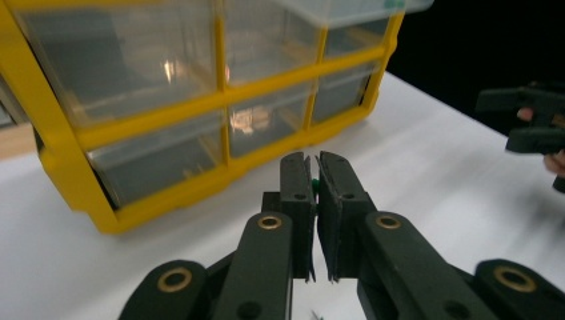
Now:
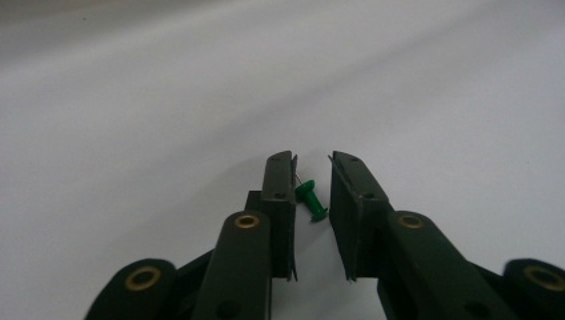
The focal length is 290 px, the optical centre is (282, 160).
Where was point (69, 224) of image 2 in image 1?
out of view
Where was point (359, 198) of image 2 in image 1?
on the gripper
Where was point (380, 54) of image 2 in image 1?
hidden
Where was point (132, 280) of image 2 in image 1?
on the gripper
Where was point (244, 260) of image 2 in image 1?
on the gripper
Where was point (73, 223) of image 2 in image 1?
out of view
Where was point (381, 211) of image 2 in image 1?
on the gripper
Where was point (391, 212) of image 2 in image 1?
on the gripper
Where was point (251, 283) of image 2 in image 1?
on the gripper
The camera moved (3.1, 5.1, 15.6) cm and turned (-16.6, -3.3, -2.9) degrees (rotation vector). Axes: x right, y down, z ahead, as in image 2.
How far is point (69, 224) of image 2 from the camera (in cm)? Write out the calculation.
Match in image 1: out of view, so can't triangulate
Depth ≈ 10.0 cm
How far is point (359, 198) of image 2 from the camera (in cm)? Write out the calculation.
Match in image 1: it moves with the camera, so can't triangulate
Depth ≈ 7.3 cm
